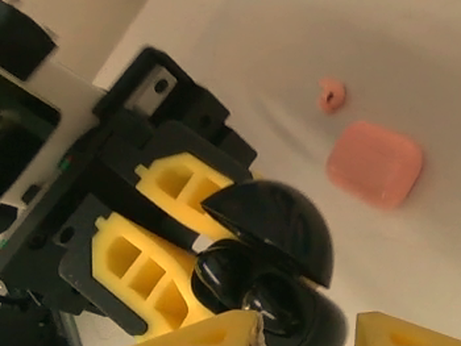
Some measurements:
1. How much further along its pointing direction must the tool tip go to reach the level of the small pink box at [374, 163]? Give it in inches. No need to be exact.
About 8 inches.
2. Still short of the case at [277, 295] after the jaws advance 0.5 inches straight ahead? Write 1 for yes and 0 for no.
1
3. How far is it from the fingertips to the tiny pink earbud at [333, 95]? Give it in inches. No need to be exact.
The gap is 11 inches.
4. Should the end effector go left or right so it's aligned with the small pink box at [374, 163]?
The answer is right.
